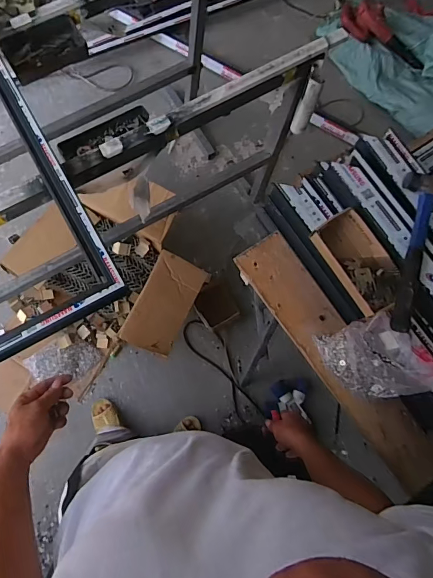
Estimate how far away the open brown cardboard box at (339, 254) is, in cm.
74.5
